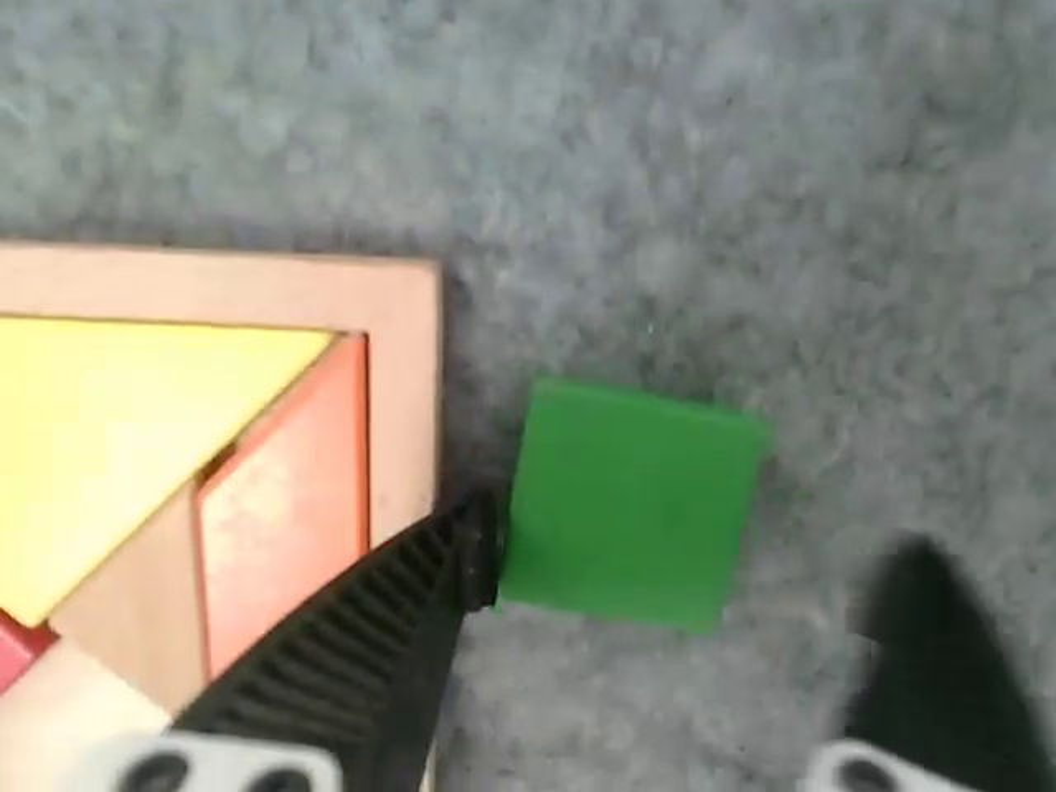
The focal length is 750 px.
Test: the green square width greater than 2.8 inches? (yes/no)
No
